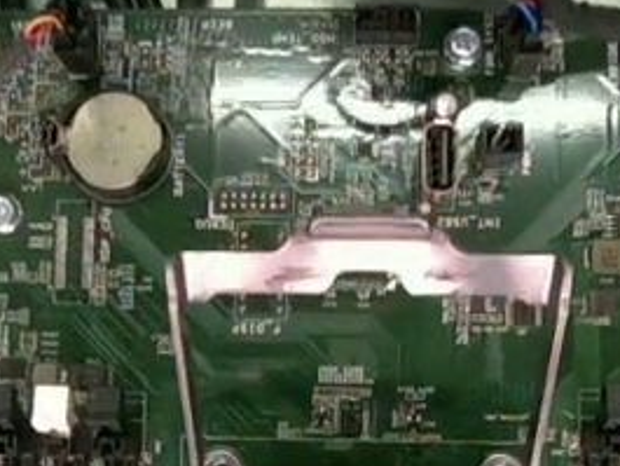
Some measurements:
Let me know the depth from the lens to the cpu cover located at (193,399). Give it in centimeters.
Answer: 18.0
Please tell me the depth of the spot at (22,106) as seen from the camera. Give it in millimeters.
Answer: 198
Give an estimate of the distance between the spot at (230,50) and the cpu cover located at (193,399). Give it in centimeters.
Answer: 7.3
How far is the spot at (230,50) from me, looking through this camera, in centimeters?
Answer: 19.8
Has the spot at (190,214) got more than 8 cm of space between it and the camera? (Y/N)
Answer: Y
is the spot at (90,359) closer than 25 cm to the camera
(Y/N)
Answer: Y
